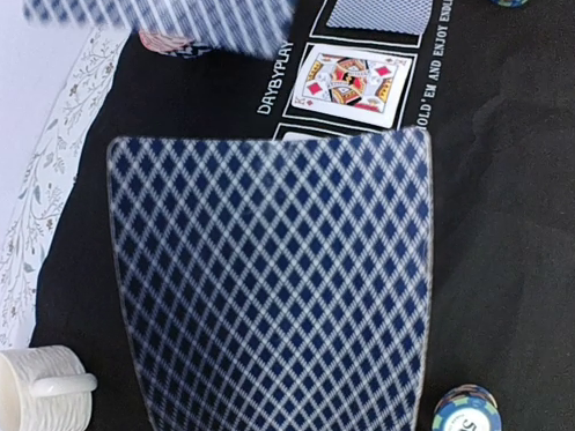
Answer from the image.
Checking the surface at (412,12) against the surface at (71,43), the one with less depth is the surface at (412,12).
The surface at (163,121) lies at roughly 14 in from the camera.
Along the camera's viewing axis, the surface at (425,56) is 11 in out.
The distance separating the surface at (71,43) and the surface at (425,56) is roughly 19 in.
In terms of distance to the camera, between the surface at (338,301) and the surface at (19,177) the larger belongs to the surface at (19,177).
